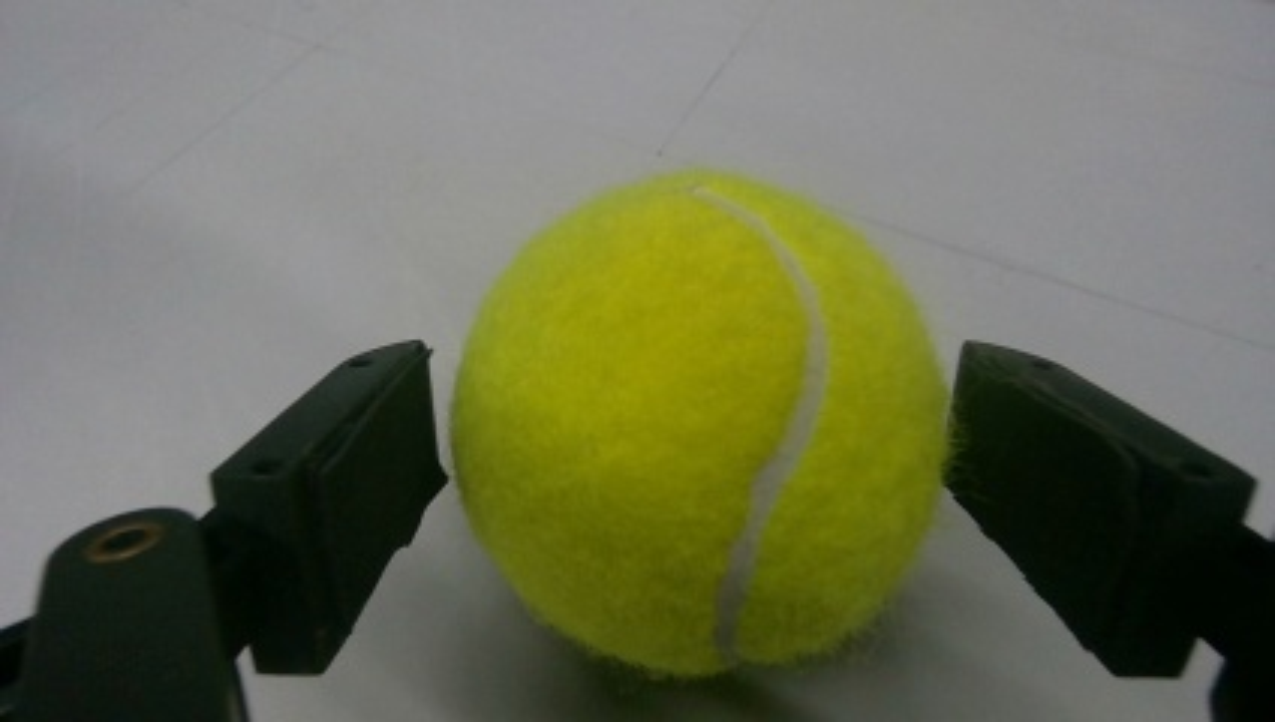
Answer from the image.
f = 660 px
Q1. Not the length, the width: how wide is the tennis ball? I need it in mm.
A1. 57 millimeters

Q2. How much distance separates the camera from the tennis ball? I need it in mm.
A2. 64 millimeters

